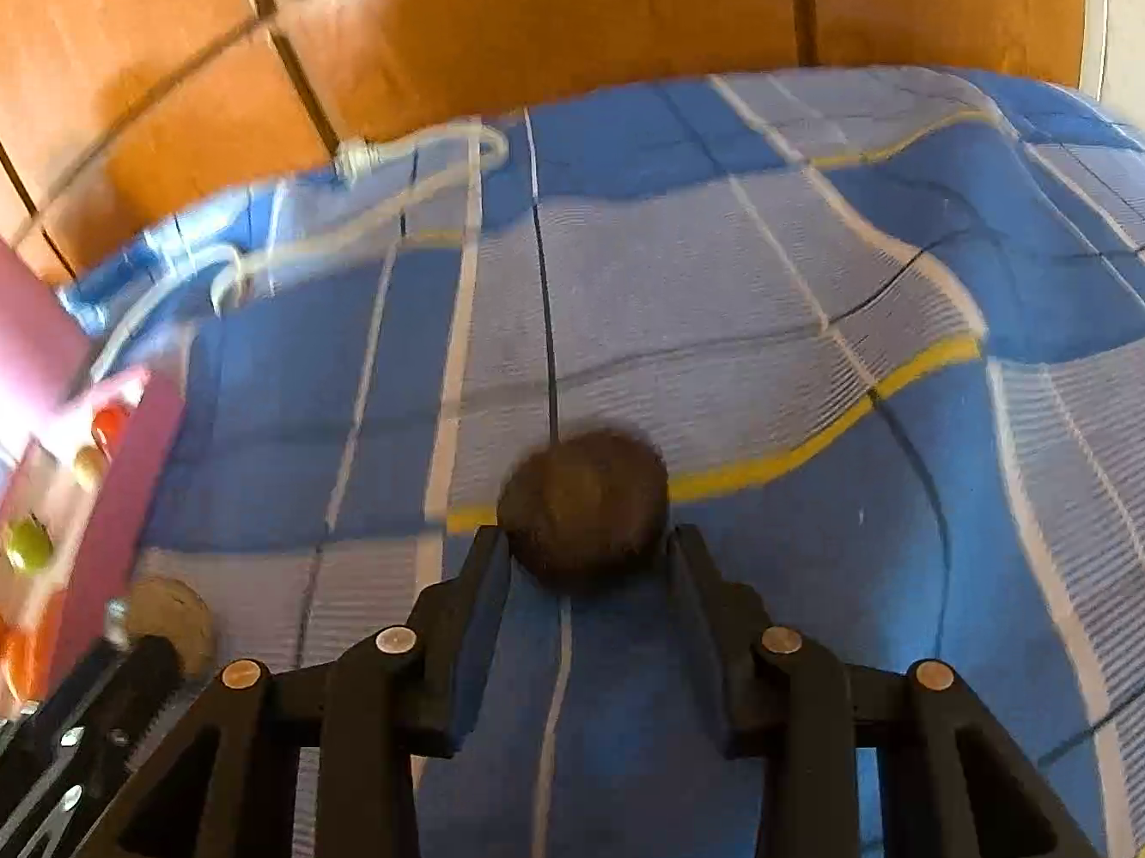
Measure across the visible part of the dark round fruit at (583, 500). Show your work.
Real size ≈ 3.4 cm
Edges: (556, 440), (619, 579)
Size in pixels = √((619 - 556)² + (579 - 440)²) = 153 px
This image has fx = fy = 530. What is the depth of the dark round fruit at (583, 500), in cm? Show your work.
Depth = focal length × real size / size in pixels = 530 × 3.4 / 153 = 11.8 cm
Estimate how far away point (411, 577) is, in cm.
13.6
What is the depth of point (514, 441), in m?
0.161
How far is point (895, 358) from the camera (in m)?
0.143
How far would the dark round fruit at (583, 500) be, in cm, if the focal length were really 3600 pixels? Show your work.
Depth = focal length × real size / size in pixels = 3600 × 3.4 / 153 = 80.0 cm
